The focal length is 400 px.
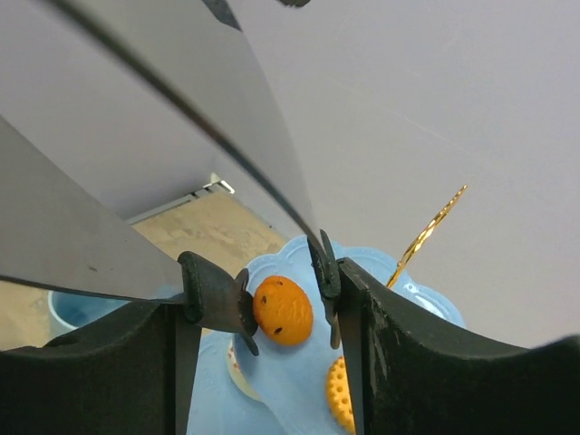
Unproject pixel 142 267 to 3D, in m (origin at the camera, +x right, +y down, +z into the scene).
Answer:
(-0.037, 0.013, 0.098)

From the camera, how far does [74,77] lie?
43.0cm

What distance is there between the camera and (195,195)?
0.67m

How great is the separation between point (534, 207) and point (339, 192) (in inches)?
9.18

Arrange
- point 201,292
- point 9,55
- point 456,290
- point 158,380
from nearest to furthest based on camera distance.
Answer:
1. point 158,380
2. point 201,292
3. point 9,55
4. point 456,290

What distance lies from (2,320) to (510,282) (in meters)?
0.55

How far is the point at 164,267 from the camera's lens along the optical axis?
10.7 cm

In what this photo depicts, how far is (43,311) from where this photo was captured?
0.41m

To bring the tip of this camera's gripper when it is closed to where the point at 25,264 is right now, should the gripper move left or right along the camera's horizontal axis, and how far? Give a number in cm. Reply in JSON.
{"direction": "left", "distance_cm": 3.9}

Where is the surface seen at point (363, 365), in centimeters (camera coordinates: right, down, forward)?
(1.9, 3.9, 10.2)

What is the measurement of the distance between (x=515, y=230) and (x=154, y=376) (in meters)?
0.44

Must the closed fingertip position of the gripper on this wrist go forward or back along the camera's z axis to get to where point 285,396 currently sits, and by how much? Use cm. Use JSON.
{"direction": "forward", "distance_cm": 5.0}

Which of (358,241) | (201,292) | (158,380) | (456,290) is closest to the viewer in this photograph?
(158,380)

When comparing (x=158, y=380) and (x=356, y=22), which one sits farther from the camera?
(x=356, y=22)

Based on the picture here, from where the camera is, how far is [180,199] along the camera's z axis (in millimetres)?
644

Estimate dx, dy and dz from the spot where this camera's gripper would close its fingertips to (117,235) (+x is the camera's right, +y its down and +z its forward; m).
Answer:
(-0.033, -0.014, -0.058)

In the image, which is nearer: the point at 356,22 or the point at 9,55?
the point at 9,55

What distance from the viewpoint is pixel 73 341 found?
6.9 cm

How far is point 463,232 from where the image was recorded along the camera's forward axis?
0.46 meters

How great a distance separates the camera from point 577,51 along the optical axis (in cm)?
34.8

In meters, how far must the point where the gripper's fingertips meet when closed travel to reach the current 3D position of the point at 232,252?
0.41

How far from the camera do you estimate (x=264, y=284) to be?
0.730 ft

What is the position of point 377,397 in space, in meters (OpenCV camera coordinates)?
(0.020, 0.041, 0.089)

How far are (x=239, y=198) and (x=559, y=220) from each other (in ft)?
1.50

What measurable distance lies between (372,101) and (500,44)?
14.5 cm

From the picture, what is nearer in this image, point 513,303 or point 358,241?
point 513,303

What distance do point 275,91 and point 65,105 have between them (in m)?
0.27
